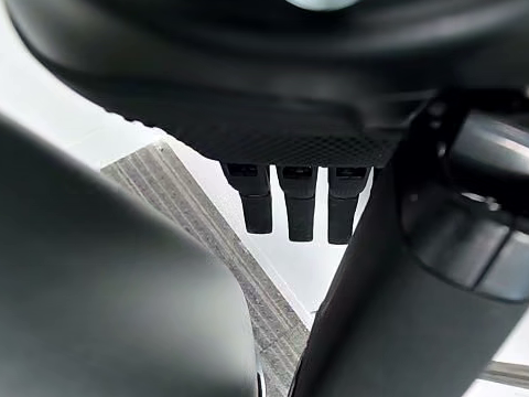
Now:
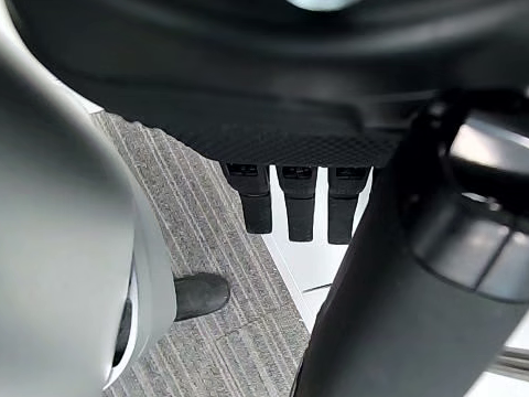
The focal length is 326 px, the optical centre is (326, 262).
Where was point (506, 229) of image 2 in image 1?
on the gripper
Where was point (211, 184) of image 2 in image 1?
[203, 226]
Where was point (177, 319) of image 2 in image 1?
hidden
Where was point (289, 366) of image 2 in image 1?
hidden
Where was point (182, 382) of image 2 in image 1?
out of view
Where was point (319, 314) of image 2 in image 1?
on the gripper
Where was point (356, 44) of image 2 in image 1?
on the gripper
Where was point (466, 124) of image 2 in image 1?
on the gripper
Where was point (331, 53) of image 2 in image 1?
on the gripper
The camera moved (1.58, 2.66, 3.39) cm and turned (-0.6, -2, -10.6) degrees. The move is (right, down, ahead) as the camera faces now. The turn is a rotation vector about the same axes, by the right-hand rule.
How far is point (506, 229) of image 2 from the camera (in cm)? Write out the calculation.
Match in image 1: it moves with the camera, so can't triangulate
Depth ~ 4.2 cm
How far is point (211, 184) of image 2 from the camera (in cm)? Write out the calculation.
Match in image 1: (203, 226)
Lens distortion: small
Corrected for the turn = (203, 226) rotated by (0.6, 2, 10.6) degrees = (224, 202)
Parallax in y = 202 - 184 = 18 px
Pixels from centre = 202 - 262 = -60 px
Depth = (focal length * move down - pixels from centre * move ahead) / parallax = (326 * 2.66 - (-60) * 3.39) / 18 = (867.16 - (-203.4)) / 18 = 1070.56 / 18 = 59.5 cm
